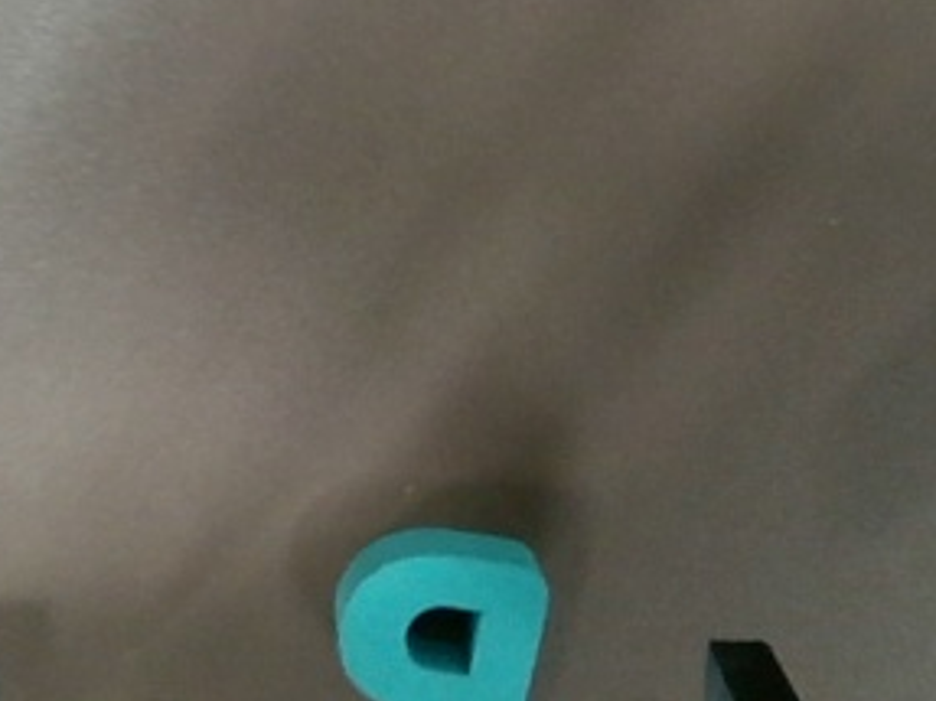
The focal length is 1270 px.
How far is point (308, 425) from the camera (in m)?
0.157
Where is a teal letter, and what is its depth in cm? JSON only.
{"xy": [438, 608], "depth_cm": 16.0}
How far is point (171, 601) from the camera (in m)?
0.158
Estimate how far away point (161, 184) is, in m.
0.152
